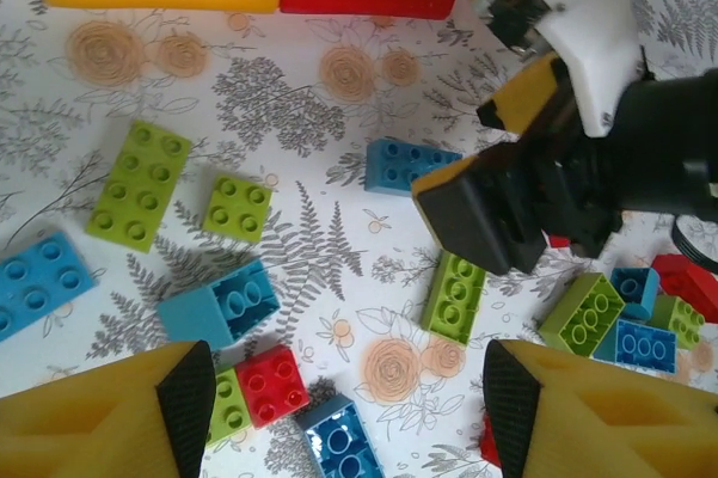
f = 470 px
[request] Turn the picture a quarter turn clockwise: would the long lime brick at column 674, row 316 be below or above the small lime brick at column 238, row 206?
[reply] below
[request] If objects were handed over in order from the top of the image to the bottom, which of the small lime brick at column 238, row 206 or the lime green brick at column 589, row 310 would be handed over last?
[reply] the lime green brick
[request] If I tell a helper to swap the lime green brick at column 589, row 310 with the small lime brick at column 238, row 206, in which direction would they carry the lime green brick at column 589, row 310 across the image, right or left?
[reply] left
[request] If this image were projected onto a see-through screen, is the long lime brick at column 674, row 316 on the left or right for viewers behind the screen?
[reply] left
